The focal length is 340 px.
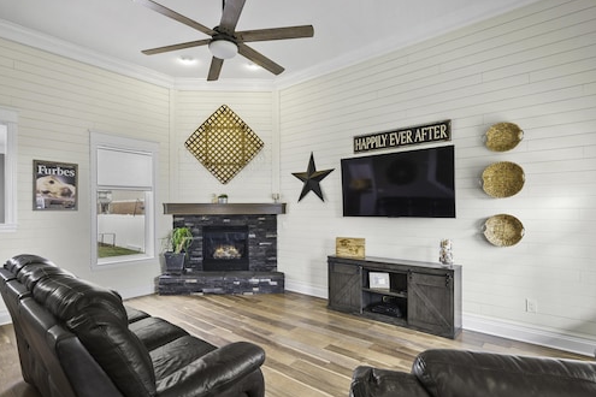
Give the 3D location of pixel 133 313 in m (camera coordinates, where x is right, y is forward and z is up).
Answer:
(-1.39, 2.72, -0.96)

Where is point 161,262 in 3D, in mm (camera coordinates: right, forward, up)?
(-2141, 5131, -1012)

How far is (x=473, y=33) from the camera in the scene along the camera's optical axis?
3809 mm

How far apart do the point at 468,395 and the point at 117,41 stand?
16.1ft

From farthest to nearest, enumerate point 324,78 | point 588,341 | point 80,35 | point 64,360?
point 324,78 → point 80,35 → point 588,341 → point 64,360

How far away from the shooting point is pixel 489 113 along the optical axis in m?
3.67

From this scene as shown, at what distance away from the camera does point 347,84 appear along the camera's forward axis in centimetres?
481

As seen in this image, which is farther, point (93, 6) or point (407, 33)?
point (407, 33)

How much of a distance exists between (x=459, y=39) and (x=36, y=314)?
14.6 feet

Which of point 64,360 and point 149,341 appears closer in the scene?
point 64,360

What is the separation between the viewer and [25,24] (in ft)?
12.1

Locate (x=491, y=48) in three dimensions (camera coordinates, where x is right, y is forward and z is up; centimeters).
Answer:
(197, 369, 153)

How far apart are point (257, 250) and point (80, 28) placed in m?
3.77

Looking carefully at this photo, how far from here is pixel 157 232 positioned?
16.6ft

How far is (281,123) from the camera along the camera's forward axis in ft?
18.2

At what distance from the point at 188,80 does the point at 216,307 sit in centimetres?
354

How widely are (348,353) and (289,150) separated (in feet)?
10.7

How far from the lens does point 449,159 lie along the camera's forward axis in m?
3.84

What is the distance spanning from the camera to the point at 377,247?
4428mm

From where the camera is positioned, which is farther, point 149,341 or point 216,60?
point 216,60

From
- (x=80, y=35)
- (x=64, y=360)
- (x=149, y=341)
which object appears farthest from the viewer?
(x=80, y=35)

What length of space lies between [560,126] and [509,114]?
0.42 m

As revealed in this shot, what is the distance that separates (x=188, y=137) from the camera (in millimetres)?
5388
